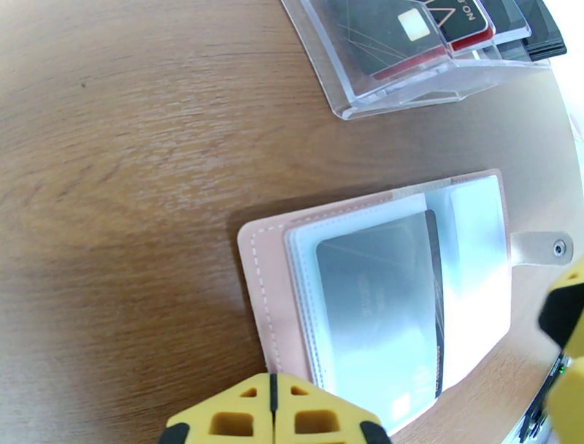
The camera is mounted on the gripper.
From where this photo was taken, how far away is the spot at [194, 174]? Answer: 0.083 m
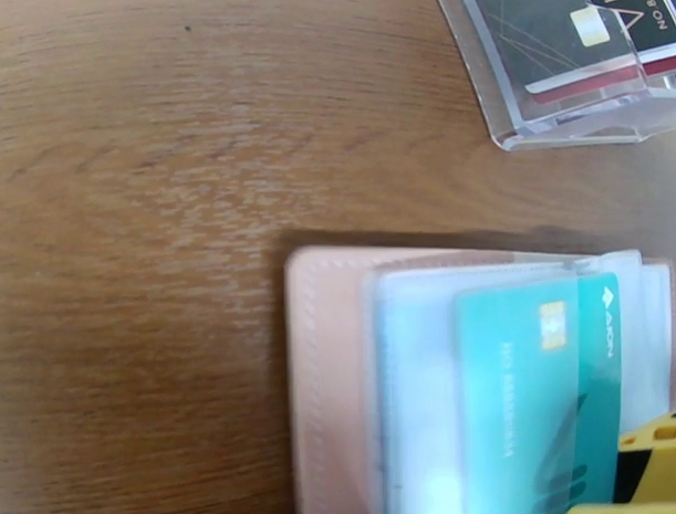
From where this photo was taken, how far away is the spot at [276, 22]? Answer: 0.098 m
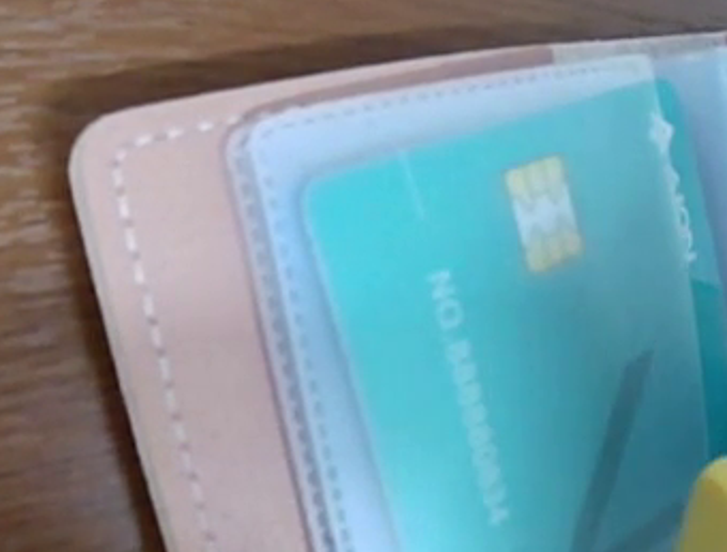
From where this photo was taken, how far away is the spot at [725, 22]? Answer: 0.130 m
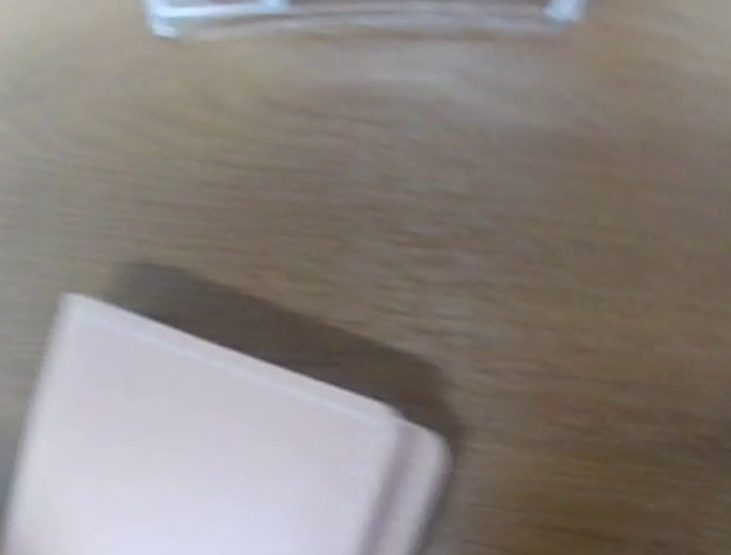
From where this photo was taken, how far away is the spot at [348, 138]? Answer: 0.143 m
